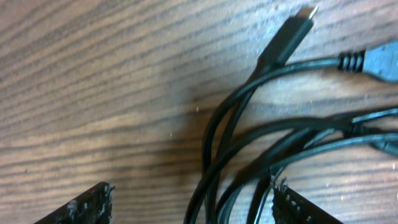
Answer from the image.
- I want to know how far the blue-tinted connector near column 389, row 60 is from the camera.
(1) 10.0 cm
(2) 3.5 cm
(3) 5.9 cm
- (1) 10.0 cm
- From this vantage point, how far off is the small plug near column 292, row 32?
(1) 10.6 cm
(2) 21.4 cm
- (1) 10.6 cm
- Please report the distance between the lens and point column 230, row 41.
(1) 4.1 cm
(2) 11.1 cm
(3) 6.7 cm
- (2) 11.1 cm
- How much distance lies between point column 230, row 41 and the blue-tinted connector near column 389, row 60, point to point?
(1) 13.4 cm
(2) 7.0 cm
- (2) 7.0 cm
- I'd like the distance from the camera to point column 110, row 97.
(1) 17.6 cm
(2) 12.2 cm
- (2) 12.2 cm
